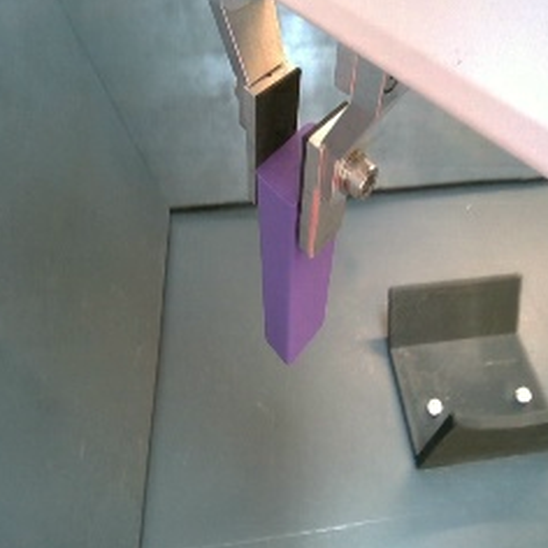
pixel (200, 212) depth (from camera) - 41 centimeters.
pixel (263, 495) depth (from camera) - 27 centimeters.
pixel (530, 272) depth (from camera) - 37 centimeters.
pixel (256, 17) depth (from camera) - 13 centimeters.
pixel (356, 293) depth (from camera) - 36 centimeters.
pixel (186, 286) depth (from camera) - 36 centimeters.
depth at pixel (393, 361) - 32 centimeters.
dist pixel (186, 286) to pixel (263, 495) - 17 centimeters.
